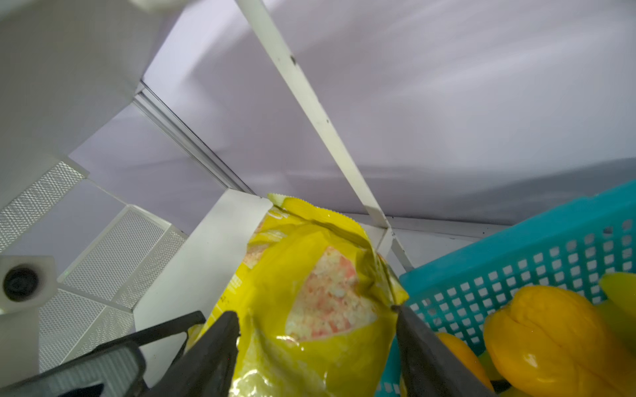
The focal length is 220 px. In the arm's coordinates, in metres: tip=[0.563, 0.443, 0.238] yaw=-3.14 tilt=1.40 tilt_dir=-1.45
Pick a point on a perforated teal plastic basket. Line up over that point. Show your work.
Perforated teal plastic basket: pixel (536, 261)
Going straight down, the gripper lands at: (311, 319)
Offset right in the picture ≈ 0.113 m
Offset up in the picture ≈ 0.052 m
Picture right, in the arm's axes = (cos(yaw), sin(yaw)) = (cos(-3.14), sin(-3.14)) = (-1.000, -0.002)
Picture up, in the arm's axes = (-sin(yaw), cos(yaw)) = (0.002, -1.000)
Move = offset right × picture right + offset up × picture up = 0.113 × (-1.000, -0.002) + 0.052 × (0.002, -1.000) = (-0.113, -0.052) m
Goal = tip + move = (0.563, 0.443) + (-0.113, -0.052) = (0.450, 0.391) m
Length of the move = √((-0.113)² + (-0.052)²) = 0.124 m
Lined up to begin with (within 0.02 m)? 0.124 ≥ 0.02, so no
